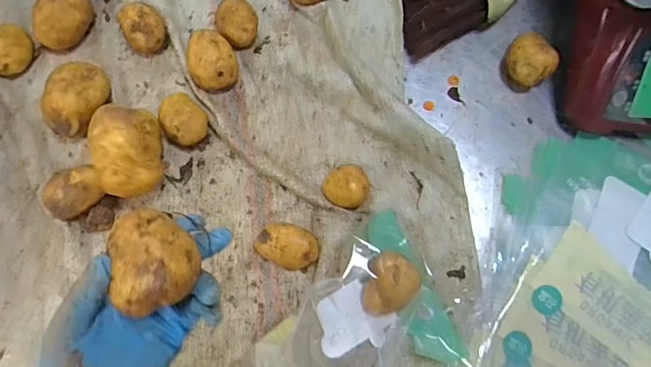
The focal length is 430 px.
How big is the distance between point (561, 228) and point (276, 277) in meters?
0.319

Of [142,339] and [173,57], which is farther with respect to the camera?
[173,57]

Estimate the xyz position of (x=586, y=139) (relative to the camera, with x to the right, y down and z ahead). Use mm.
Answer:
(301, -51, 501)

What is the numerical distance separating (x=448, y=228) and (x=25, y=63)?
53.0 centimetres

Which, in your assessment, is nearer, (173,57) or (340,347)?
(340,347)

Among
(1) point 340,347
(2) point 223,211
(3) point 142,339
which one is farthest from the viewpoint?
(2) point 223,211

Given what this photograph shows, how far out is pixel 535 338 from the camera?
461 mm

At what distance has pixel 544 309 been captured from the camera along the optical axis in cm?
46.6

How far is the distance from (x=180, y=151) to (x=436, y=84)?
1.040 ft

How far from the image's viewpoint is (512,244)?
479mm

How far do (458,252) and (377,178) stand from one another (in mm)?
122

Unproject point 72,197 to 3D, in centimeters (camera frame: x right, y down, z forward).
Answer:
(-26.4, 1.4, 45.4)

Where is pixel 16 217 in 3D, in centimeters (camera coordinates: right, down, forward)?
(-34.6, 3.9, 48.7)

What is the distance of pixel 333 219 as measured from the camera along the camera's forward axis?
481 millimetres

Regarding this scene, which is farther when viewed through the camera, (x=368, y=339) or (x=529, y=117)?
(x=529, y=117)

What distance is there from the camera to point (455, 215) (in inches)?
19.26

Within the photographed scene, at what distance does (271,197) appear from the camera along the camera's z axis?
49.7 centimetres

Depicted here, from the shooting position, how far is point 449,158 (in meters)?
0.472

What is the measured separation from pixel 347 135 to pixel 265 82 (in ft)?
0.391

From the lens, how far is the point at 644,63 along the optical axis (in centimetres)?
44.9

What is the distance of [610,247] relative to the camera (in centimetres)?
48.3

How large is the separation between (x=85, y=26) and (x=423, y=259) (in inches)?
18.98

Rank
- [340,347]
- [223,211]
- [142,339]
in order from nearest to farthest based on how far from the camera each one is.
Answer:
1. [142,339]
2. [340,347]
3. [223,211]
